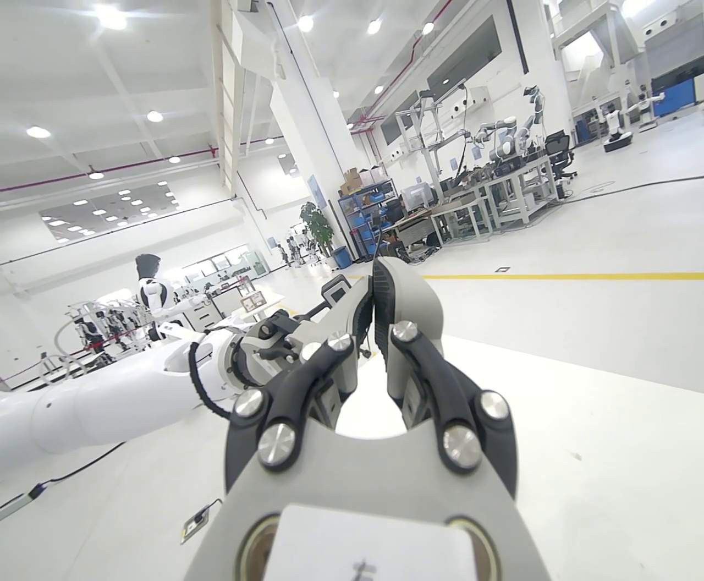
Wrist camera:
### Check whether the distance from the camera to the spot at pixel (664, 311) exceeds 1.9 feet.
yes

### Could you check if the spot at pixel (583, 151) is closer to the camera than 40 feet?
yes

### Which has the lower depth value, the spot at pixel (286, 96) or the potted plant? (Use "unknown" if it's out of view.)
the spot at pixel (286, 96)

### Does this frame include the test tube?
no

